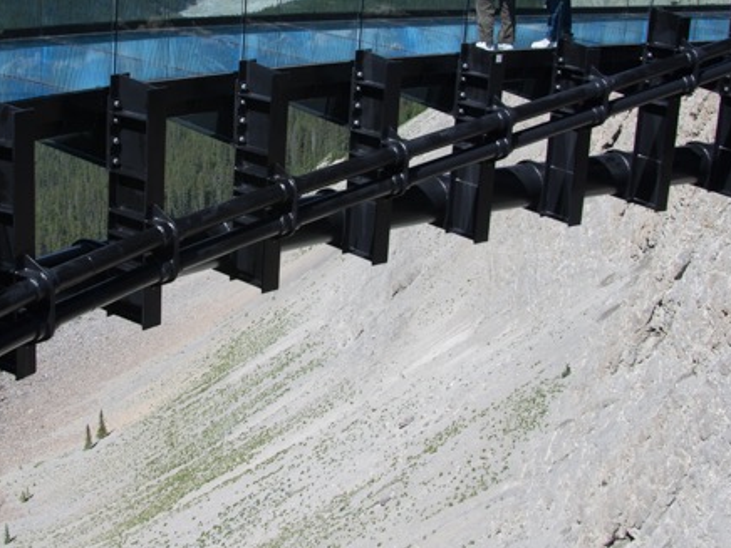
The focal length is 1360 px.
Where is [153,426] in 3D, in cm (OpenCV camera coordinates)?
(-1010, 726, 6448)

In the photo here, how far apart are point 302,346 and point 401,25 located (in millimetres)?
49080

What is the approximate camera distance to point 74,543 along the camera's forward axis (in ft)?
187

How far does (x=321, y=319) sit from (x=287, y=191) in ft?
176

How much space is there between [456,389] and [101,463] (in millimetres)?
23581

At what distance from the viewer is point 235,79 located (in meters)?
12.0

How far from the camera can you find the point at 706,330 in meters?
36.0

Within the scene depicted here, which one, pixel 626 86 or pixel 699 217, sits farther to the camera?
pixel 699 217

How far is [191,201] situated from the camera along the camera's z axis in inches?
2748

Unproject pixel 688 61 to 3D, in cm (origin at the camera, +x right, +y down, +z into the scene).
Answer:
(343, -229, 1478)

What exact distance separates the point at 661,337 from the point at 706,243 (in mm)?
2794

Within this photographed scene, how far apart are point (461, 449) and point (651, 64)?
3069cm

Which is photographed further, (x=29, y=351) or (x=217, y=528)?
(x=217, y=528)

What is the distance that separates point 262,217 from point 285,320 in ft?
187

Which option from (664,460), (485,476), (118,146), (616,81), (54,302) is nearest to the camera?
(54,302)

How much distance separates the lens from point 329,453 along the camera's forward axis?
4984 cm

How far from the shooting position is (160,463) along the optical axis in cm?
5996

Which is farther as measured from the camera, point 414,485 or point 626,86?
point 414,485

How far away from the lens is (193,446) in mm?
59497

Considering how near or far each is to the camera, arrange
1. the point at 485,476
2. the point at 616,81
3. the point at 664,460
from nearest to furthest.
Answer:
the point at 616,81
the point at 664,460
the point at 485,476

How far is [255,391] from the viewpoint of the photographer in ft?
205

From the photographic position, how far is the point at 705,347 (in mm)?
35750

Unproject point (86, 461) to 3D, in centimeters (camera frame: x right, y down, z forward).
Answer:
(-1383, 931, 6695)
